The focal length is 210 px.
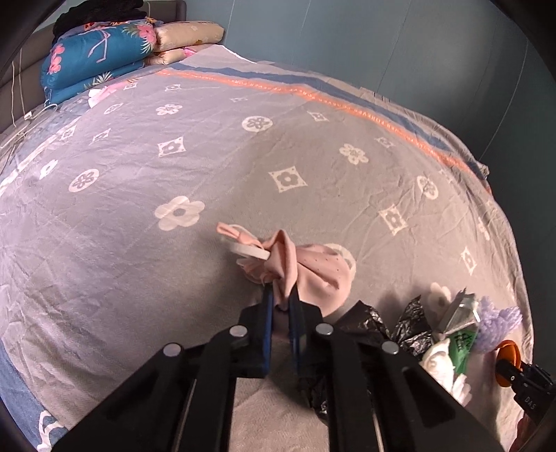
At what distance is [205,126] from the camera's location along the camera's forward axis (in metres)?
0.27

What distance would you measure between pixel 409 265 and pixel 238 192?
0.19m

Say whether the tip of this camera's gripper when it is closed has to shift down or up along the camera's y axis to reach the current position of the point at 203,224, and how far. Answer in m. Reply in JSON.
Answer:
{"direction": "up", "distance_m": 0.045}

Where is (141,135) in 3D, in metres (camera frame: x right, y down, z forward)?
(-0.198, -0.147, 0.239)

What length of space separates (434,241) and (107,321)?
1.136ft

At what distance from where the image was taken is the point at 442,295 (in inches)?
6.93

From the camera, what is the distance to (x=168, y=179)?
202 millimetres

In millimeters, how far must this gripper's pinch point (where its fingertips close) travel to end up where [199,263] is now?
67

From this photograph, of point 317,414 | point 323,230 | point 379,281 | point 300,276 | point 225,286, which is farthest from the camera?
point 323,230

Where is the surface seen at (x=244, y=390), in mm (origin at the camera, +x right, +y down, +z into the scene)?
(-21, 96, 106)

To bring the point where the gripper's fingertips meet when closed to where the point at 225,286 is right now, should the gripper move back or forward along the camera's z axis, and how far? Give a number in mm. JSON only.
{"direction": "forward", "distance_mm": 19}

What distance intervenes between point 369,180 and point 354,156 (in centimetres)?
5.0

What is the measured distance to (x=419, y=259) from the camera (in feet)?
0.66

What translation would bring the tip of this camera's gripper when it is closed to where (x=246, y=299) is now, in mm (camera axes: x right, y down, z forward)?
(-22, 11, 17)

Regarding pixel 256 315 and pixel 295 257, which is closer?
pixel 256 315

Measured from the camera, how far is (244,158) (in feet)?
0.79

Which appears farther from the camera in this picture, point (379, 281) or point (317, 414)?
point (379, 281)

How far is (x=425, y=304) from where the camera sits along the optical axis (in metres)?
0.17

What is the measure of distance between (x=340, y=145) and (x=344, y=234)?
165 mm

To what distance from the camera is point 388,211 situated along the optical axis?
23.2cm

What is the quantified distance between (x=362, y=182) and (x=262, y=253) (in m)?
0.19

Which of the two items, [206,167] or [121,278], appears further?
[206,167]

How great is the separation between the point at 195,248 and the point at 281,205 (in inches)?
3.68

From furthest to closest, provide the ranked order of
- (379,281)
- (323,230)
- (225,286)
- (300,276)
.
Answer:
1. (323,230)
2. (379,281)
3. (225,286)
4. (300,276)

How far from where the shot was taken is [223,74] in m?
0.44

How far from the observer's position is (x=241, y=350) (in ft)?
0.23

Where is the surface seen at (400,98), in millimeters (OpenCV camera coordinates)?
(782, -881, 988)
